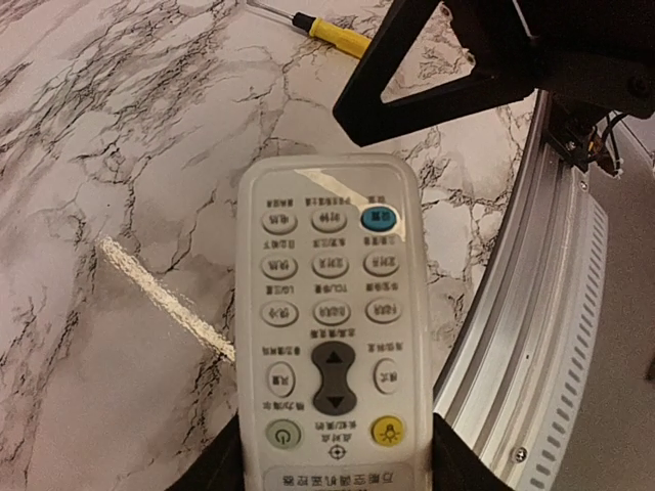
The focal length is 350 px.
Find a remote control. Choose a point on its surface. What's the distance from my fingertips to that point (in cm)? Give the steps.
Where the fingertips would meet: at (337, 432), depth ≈ 9.3 cm
Remote control: at (335, 388), depth ≈ 7.6 cm
Forward = object depth − fingertip depth = 7.6 − 9.3 = -1.7 cm
Right of the fingertips ≈ -0.1 cm
Down from the fingertips ≈ -2.2 cm
Total distance = √(forward² + right² + down²) = √((-1.7)² + (-0.1)² + (-2.2)²) = 2.8 cm
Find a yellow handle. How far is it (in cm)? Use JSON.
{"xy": [349, 41], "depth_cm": 25.1}
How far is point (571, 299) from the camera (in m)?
0.236
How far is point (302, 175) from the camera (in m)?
0.088
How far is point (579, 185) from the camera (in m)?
0.297
